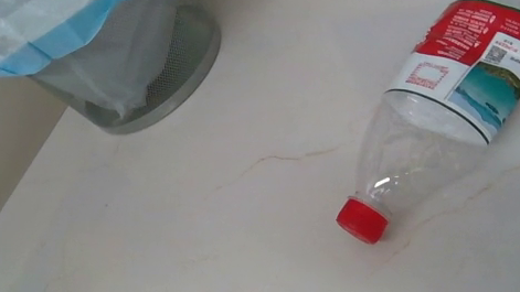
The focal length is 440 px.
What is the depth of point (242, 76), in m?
0.488
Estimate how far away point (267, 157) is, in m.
0.403
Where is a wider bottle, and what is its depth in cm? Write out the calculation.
Position in the image: (464, 78)
Edge pixels: (400, 71), (495, 134)
Size in pixels = sqrt((495 - 400)^2 + (134 - 71)^2) = 114 px
Real size ≈ 7.7 cm
Distance = focal length * real size / size in pixels = 440 * 7.7 / 114 = 29.7 cm
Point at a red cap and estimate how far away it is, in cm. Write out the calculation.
Position in the image: (358, 218)
Edge pixels: (343, 209), (382, 233)
Size in pixels = sqrt((382 - 343)^2 + (233 - 209)^2) = 46 px
Real size ≈ 3.0 cm
Distance = focal length * real size / size in pixels = 440 * 3.0 / 46 = 28.7 cm
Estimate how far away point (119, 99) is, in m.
0.503
